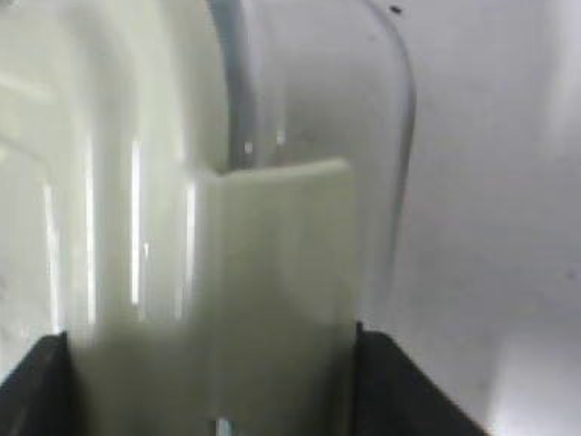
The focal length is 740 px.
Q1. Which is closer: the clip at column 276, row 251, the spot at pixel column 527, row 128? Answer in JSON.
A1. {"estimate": "clip at column 276, row 251"}

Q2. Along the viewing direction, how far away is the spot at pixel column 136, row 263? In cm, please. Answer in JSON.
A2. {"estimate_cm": 9.2}

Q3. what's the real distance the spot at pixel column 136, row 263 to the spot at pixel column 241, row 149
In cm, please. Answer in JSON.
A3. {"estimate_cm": 1.9}

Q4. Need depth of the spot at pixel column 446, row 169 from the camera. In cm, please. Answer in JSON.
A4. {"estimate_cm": 13.2}

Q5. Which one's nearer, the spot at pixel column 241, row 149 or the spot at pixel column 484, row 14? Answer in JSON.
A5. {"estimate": "spot at pixel column 241, row 149"}

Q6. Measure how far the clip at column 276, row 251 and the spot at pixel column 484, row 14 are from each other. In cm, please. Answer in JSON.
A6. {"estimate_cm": 5.9}

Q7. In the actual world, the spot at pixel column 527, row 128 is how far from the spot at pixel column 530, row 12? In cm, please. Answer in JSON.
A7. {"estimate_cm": 1.7}

